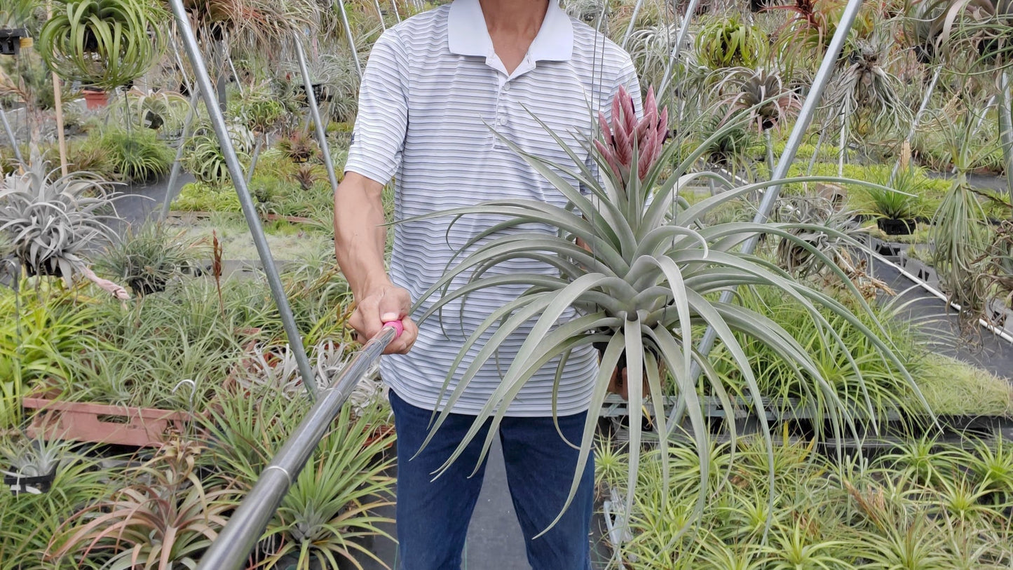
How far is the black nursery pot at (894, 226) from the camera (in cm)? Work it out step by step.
Endpoints: (877, 225), (916, 227)
Physical size ~ 22.5 cm
Apparent size = sqrt((916 - 877)**2 + (227 - 225)**2) = 39 px
Focal length ~ 670 px
Distance = focal length * physical size / apparent size = 670 * 22.5 / 39 = 386.5 cm
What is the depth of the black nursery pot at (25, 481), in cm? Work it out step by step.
Endpoints: (3, 480), (57, 468)
Physical size ~ 11.9 cm
Apparent size = sqrt((57 - 3)**2 + (480 - 468)**2) = 55 px
Distance = focal length * physical size / apparent size = 670 * 11.9 / 55 = 145.0 cm
